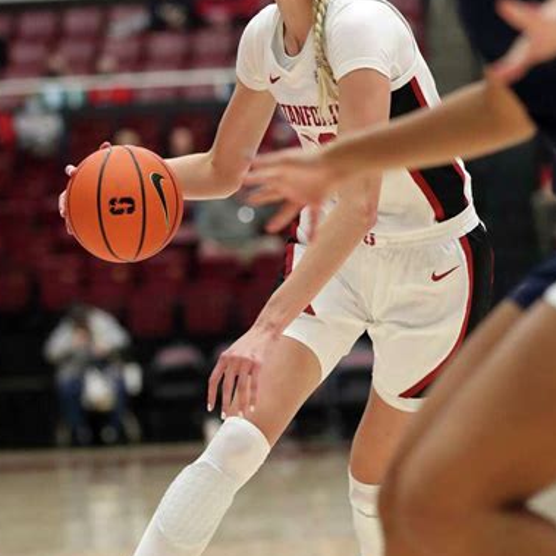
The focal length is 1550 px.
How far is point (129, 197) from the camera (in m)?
4.004
